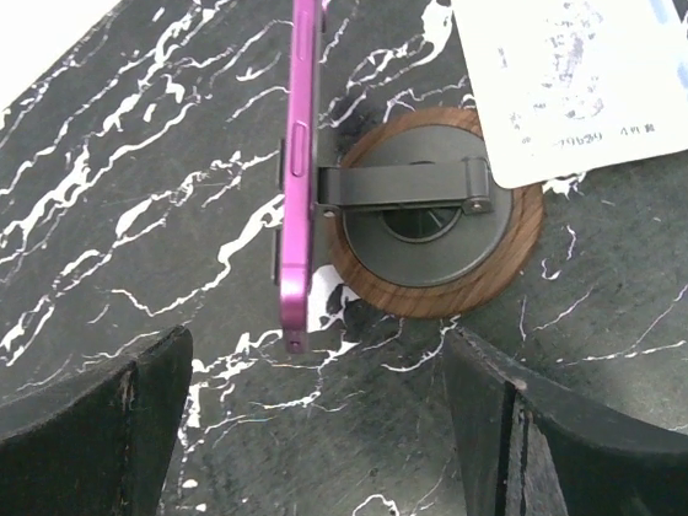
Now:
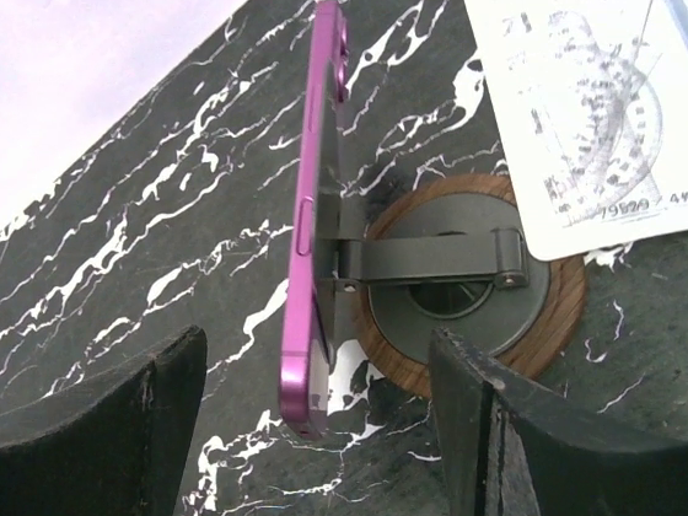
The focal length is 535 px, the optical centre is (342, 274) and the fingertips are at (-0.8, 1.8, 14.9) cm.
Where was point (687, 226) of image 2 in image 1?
[633, 157]
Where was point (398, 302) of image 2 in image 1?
[372, 227]
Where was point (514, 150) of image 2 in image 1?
[480, 85]
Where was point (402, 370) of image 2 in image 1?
[376, 291]
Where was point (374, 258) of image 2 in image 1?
[351, 185]
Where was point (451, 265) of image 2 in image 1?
[423, 192]
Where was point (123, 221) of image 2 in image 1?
[84, 153]
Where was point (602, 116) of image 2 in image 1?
[563, 54]
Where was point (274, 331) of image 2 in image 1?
[251, 259]
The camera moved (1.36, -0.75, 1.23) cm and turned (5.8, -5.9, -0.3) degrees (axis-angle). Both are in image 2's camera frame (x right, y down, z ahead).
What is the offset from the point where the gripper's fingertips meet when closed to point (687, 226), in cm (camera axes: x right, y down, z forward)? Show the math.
Same point in image 1: (633, 157)
Lens distortion: small, but the point shifts too little to triangulate reliably
Estimated depth ~ 17.6 cm
Right of the camera ~ 11.5 cm
Down from the camera ~ -1.6 cm
From the fingertips = (right, down, depth) - fingertips = (11.5, -1.6, 17.6) - (-0.8, 1.8, 14.9) = (12.3, -3.4, 2.7) cm
Between the fingers? no
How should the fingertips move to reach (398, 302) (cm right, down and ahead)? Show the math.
Same point in image 1: (372, 227)
Lens distortion: small
Corrected for the turn = (372, 227) rotated by (-5.8, 5.9, 0.3) degrees = (428, 281)
Parallax in x = 428 - 398 = 30 px
Pixels from centre = 428 - 342 = 86 px
Depth = (focal length * move right - pixels from centre * move ahead) / parallax = (535 * 1.36 - 86 * 1.23) / 30 = (727.6 - 105.78) / 30 = 621.82 / 30 = 20.7 cm
Right of the camera = (x - centre x) * depth / focal length = (398 - 342) * 20.7 / 535 = 2.2 cm
Down from the camera = (y - centre y) * depth / focal length = (302 - 274) * 20.7 / 535 = 1.1 cm
From the fingertips = (right, down, depth) - fingertips = (2.2, 1.1, 20.7) - (-0.8, 1.8, 14.9) = (3.0, -0.7, 5.8) cm
Between the fingers? no
